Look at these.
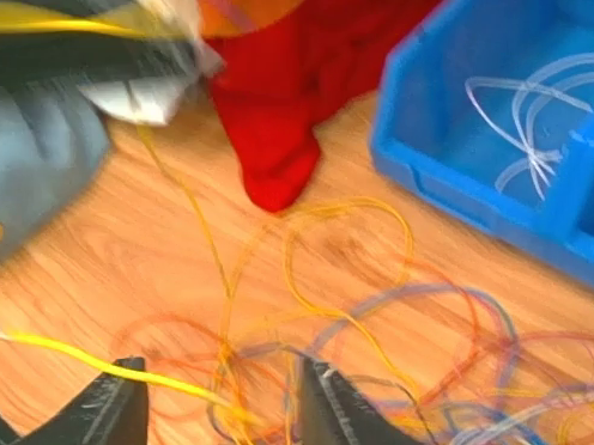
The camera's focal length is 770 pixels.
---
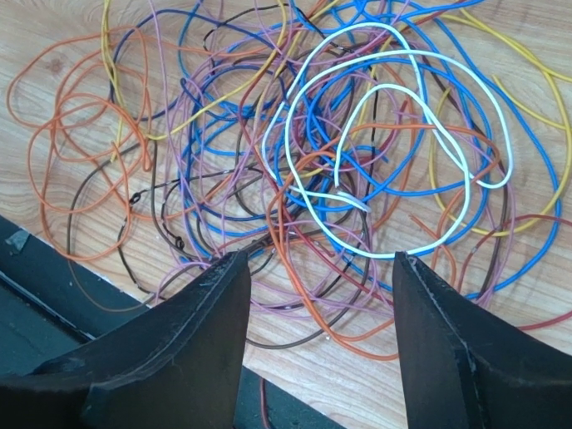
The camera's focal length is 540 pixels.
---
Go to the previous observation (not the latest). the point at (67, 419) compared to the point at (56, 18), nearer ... The point at (67, 419)
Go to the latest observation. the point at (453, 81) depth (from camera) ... 265 millimetres
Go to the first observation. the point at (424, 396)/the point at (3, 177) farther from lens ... The point at (3, 177)
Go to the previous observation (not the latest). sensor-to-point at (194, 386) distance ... 568 millimetres
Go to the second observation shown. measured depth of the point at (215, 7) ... 365 millimetres
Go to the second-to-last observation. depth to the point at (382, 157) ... 590 millimetres
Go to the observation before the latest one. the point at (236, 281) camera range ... 617 millimetres
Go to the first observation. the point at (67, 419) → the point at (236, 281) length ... 513 millimetres
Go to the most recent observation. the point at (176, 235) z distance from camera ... 321 millimetres
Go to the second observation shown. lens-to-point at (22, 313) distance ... 360 millimetres
